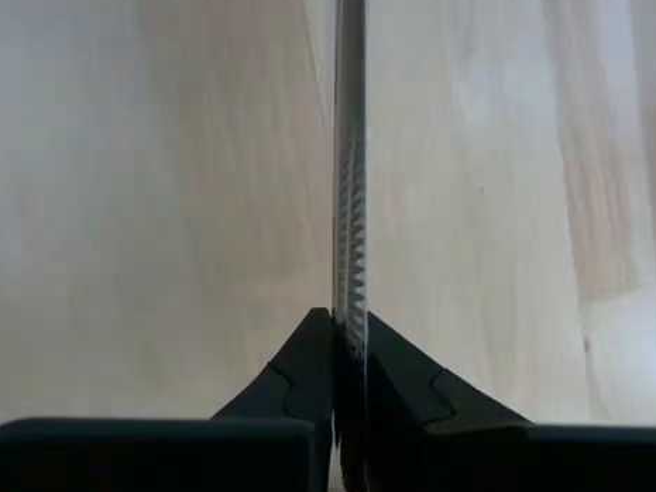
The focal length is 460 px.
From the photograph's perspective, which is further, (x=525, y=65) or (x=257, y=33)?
(x=525, y=65)

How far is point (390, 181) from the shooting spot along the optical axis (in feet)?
0.478

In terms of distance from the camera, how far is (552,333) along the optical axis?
17.8cm

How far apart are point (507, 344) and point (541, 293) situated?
0.078ft

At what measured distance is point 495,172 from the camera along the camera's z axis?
163 mm

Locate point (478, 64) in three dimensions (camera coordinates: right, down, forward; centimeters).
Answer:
(5.1, -6.2, 15.9)

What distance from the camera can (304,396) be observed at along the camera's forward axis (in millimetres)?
64

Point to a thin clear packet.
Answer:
(349, 175)

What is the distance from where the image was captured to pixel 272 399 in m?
0.063

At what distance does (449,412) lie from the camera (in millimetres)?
62

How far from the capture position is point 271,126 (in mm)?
129

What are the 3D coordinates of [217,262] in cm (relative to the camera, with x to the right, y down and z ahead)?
(-3.0, 0.5, 12.4)

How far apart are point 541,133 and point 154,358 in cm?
15.2

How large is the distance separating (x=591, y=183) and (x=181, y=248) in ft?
0.516

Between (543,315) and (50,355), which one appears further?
(543,315)

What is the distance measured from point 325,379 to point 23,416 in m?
0.085

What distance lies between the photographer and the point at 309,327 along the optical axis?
0.093 metres
